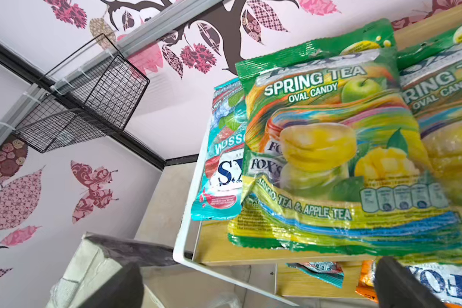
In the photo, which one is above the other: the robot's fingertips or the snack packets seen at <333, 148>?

the snack packets seen at <333, 148>

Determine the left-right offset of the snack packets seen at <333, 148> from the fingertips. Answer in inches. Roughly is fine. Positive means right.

2

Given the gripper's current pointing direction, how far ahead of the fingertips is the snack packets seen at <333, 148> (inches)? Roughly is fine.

3

